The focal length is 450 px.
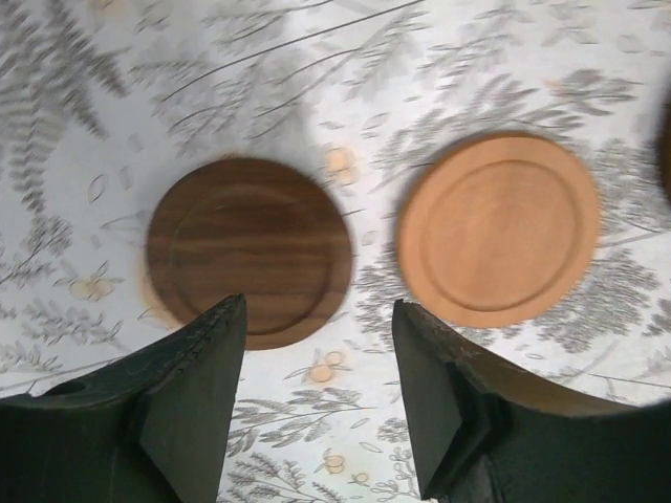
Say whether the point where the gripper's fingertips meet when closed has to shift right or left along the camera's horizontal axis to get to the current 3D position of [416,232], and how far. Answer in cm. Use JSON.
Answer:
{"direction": "right", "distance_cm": 4.0}

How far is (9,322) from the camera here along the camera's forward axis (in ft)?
0.68

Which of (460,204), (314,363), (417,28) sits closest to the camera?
(417,28)

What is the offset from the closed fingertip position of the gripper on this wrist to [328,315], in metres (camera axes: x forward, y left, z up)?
(0.057, -0.002, -0.009)

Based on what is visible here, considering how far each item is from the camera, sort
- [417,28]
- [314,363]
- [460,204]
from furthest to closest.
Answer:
1. [314,363]
2. [460,204]
3. [417,28]

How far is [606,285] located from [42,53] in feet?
0.86

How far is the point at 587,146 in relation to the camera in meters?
0.19

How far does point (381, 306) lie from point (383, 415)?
6.6 cm

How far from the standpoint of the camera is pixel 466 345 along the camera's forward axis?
102 mm

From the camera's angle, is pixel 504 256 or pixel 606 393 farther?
pixel 606 393

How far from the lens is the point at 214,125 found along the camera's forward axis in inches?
7.05

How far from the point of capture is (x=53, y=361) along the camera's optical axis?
0.21 meters

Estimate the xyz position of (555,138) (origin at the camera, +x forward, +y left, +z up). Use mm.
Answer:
(189, -92, 47)

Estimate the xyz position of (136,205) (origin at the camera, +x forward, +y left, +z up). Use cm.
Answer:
(18.9, 8.4, 1.9)

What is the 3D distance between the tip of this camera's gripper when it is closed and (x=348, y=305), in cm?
6.5

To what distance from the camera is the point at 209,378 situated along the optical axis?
0.337 ft

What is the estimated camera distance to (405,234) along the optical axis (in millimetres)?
194

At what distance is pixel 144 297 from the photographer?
205 millimetres

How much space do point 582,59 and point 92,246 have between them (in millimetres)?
217

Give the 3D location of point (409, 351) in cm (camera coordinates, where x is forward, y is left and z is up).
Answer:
(12.7, -2.1, -2.8)

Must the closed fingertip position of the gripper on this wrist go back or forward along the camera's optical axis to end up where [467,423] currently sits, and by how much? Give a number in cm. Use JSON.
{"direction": "back", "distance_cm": 7.2}

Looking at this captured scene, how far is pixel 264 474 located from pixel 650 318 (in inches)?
8.62

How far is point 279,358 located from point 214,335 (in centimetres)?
12.0

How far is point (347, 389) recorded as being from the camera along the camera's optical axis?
231 mm

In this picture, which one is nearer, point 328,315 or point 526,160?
point 526,160

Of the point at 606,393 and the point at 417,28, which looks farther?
the point at 606,393

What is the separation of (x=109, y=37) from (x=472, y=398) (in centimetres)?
17.4
